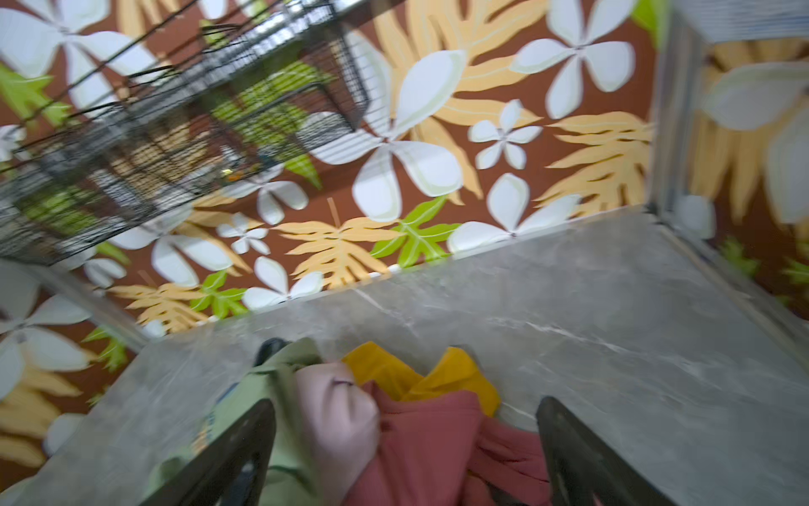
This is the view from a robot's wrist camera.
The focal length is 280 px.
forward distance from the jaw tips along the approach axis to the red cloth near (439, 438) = 9.3cm
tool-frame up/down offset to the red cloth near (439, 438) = down: 16.4cm
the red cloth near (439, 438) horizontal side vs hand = right
